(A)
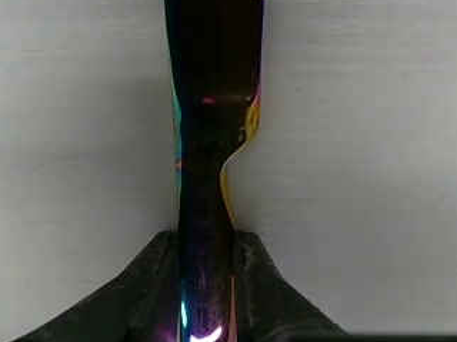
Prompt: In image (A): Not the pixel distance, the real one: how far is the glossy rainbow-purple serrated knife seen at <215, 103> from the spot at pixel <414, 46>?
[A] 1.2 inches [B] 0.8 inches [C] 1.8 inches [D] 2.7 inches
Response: C

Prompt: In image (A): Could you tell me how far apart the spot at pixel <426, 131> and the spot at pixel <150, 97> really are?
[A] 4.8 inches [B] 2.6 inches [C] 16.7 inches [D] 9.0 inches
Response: B

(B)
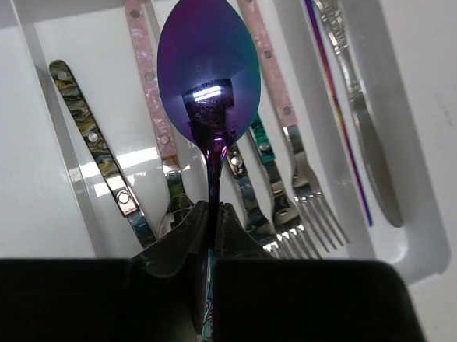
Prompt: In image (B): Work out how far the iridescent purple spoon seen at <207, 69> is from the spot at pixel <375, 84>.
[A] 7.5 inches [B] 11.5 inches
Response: A

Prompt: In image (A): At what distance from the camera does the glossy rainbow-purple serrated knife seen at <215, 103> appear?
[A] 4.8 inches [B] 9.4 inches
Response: A

